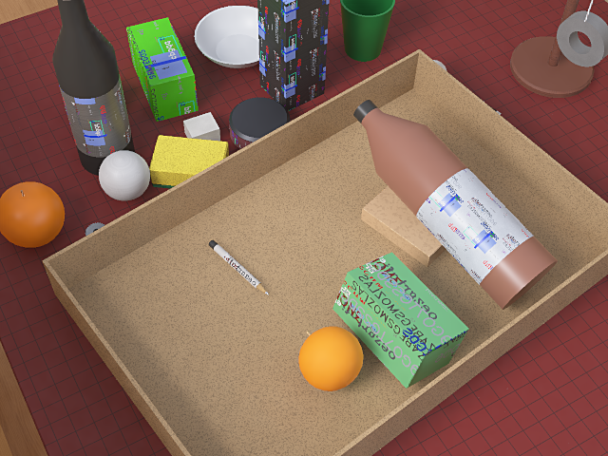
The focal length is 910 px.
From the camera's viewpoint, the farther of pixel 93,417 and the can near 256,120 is the can near 256,120.
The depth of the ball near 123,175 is 116.4 centimeters.
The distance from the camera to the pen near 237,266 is 114.1 centimeters.
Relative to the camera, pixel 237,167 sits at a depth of 118.8 centimeters.
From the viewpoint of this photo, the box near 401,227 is 116.1 centimeters away.
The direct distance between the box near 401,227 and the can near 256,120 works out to 26.1 centimeters.
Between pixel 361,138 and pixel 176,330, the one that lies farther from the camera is pixel 361,138.
